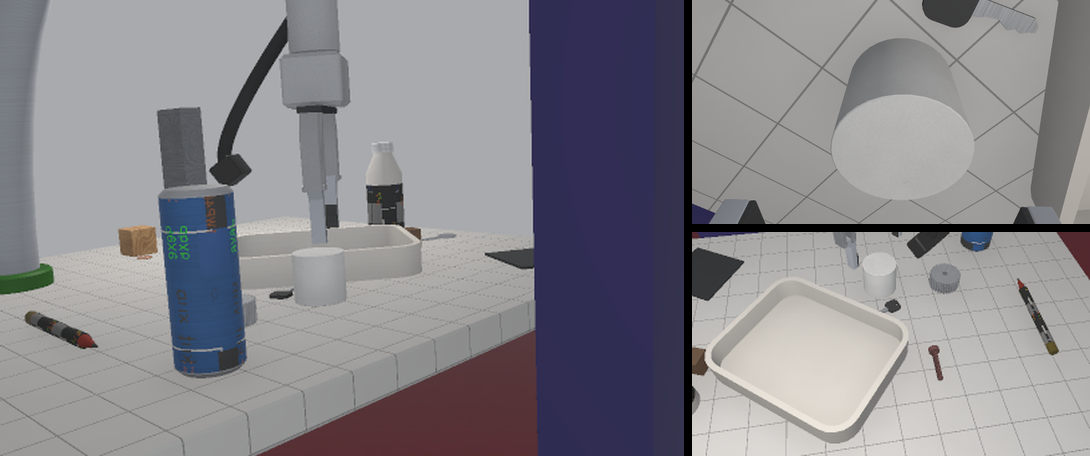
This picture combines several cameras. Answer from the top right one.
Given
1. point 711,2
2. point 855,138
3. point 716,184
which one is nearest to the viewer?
point 855,138

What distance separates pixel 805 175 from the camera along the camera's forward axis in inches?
7.09

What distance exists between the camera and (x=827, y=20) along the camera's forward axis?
122mm

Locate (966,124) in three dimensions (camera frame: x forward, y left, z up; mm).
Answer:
(92, -25, -4)

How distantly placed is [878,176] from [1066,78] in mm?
90

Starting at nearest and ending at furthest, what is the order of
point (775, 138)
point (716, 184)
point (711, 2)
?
point (711, 2) < point (775, 138) < point (716, 184)

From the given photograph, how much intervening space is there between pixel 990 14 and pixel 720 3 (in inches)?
4.51

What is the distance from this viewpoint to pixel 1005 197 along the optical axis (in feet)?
0.62

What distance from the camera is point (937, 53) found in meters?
0.13

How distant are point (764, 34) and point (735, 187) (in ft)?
0.39

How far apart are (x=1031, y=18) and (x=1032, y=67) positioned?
2.6 centimetres

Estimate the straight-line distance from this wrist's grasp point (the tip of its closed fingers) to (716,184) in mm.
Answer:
151

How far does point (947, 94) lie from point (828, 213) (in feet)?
0.49

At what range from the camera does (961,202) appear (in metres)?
0.19

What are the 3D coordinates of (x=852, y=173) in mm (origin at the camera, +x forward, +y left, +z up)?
(107, 15, -24)

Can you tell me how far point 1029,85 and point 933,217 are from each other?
119mm

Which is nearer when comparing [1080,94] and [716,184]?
[1080,94]

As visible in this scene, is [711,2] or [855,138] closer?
[855,138]

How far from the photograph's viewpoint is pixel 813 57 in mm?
132

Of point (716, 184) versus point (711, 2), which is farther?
point (716, 184)

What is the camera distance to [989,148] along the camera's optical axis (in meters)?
0.16

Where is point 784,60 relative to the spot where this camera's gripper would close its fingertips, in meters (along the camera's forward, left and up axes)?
(0.041, 0.050, 0.059)

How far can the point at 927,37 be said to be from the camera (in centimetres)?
12.5

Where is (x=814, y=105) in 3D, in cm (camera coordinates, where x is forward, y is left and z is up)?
(14.8, 4.1, 0.3)

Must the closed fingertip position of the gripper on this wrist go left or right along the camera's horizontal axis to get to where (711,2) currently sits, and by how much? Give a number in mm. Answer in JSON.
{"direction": "left", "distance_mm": 76}

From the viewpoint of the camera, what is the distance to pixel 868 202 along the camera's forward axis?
0.641 feet
